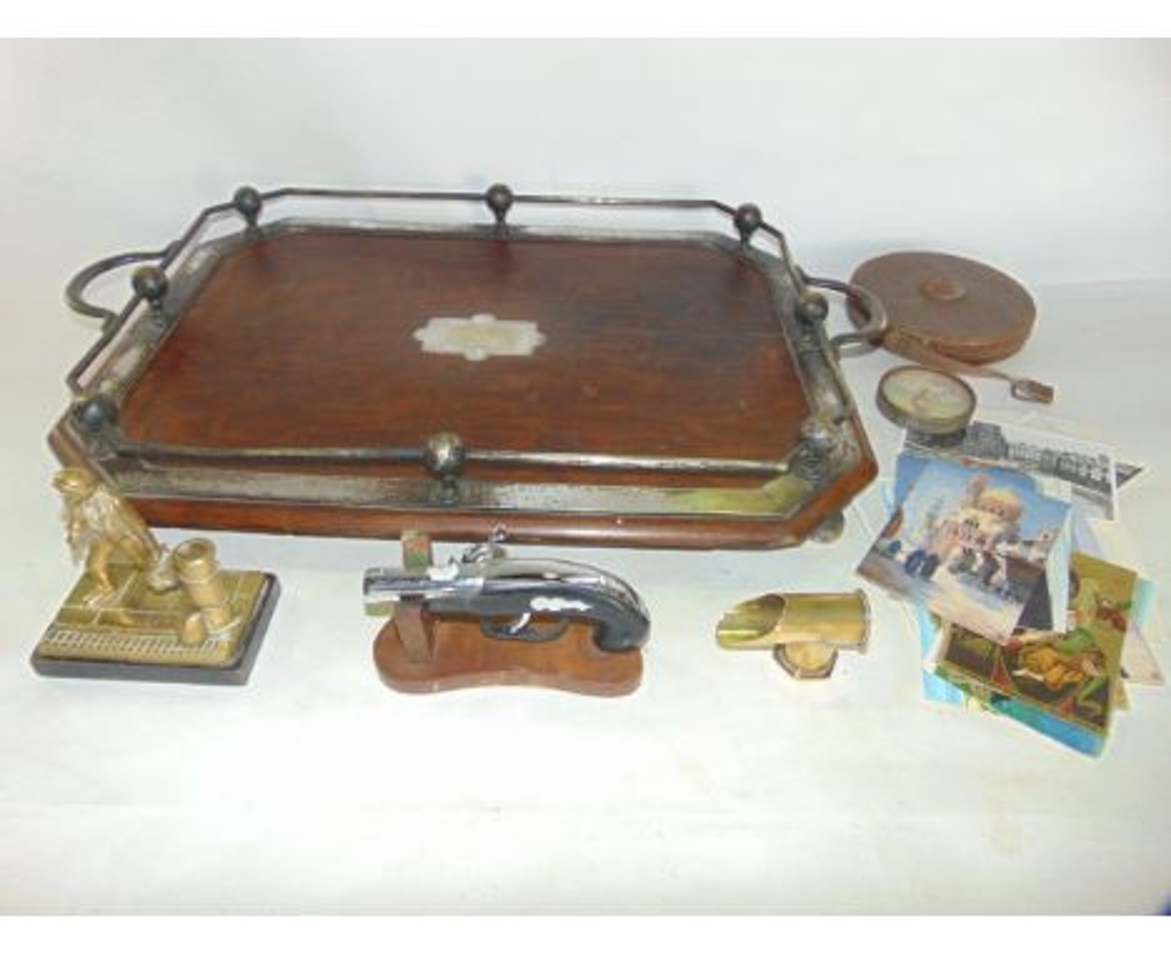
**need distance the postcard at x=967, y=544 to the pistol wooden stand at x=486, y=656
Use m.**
approx 0.314 m

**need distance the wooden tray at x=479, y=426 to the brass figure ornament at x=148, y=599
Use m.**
approx 0.213 m

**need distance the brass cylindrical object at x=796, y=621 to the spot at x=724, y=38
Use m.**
approx 0.456 m

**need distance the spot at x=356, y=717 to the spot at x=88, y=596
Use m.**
approx 0.168 m

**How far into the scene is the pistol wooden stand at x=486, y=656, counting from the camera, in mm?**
Roughly 701 mm.

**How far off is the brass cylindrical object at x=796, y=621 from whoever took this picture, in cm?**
That's 69.2 cm.

